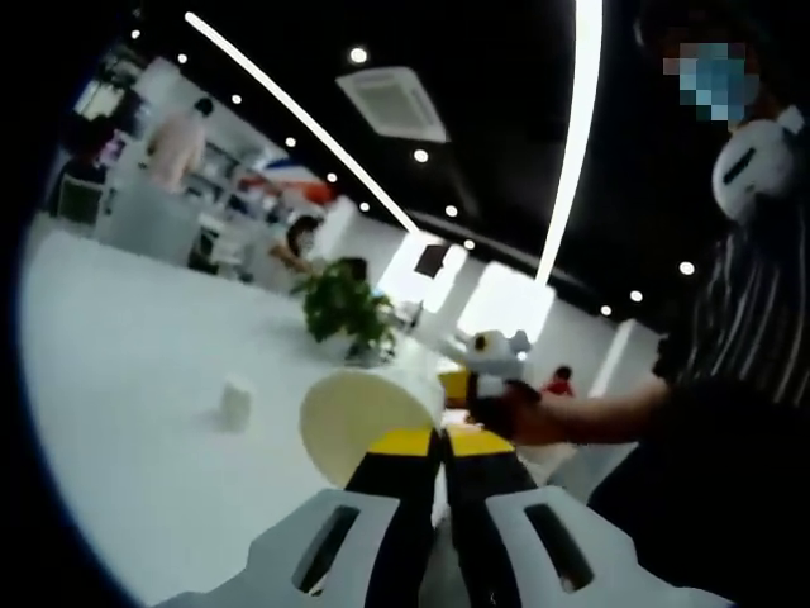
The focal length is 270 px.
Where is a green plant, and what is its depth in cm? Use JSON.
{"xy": [342, 304], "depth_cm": 78.2}
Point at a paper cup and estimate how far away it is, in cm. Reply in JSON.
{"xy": [352, 405], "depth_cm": 11.3}
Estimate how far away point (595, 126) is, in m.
1.492
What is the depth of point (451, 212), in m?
4.821
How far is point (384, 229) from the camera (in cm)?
649.1
